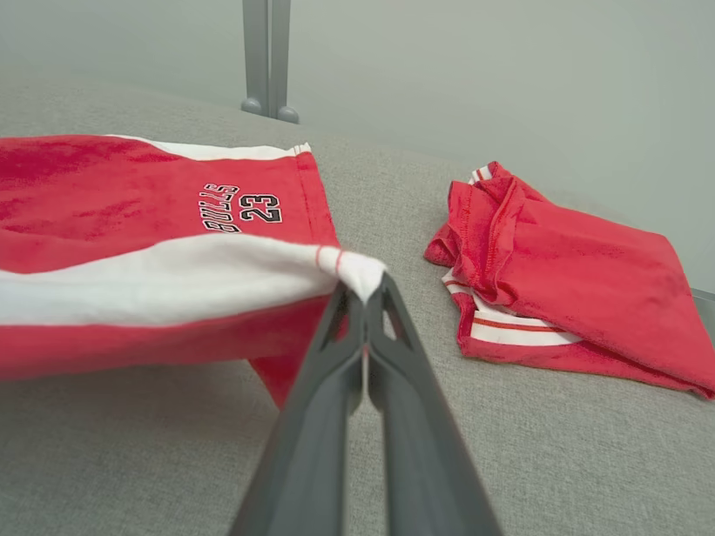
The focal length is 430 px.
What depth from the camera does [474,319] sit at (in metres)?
0.282

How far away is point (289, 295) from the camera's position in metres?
0.110

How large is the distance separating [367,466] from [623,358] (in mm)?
199

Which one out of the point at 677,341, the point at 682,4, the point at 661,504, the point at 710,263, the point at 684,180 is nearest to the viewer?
the point at 661,504

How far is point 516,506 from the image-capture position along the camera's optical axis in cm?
23.3

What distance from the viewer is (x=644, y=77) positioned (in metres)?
0.618

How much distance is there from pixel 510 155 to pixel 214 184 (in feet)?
1.851

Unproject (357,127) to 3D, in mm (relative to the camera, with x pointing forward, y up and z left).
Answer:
(770, 254, 0)

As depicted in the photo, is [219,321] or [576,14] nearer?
[219,321]

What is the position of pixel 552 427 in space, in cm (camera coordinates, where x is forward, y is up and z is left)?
(26.6, -9.7, -11.8)

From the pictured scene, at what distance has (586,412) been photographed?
0.279 metres

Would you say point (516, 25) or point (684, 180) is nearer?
point (516, 25)

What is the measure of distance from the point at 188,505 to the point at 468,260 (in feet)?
0.726

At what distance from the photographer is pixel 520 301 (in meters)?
0.287

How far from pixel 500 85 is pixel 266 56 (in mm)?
391

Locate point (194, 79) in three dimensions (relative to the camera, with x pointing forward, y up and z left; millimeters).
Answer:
(776, 350, 302)

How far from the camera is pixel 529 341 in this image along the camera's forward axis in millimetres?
286

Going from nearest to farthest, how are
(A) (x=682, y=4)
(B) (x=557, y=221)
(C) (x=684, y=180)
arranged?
(B) (x=557, y=221)
(A) (x=682, y=4)
(C) (x=684, y=180)

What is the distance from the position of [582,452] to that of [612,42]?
593 millimetres

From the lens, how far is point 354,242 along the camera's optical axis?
1.123 feet

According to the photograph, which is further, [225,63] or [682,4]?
[225,63]

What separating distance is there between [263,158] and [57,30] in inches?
27.42

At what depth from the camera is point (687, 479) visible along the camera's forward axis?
0.263 m
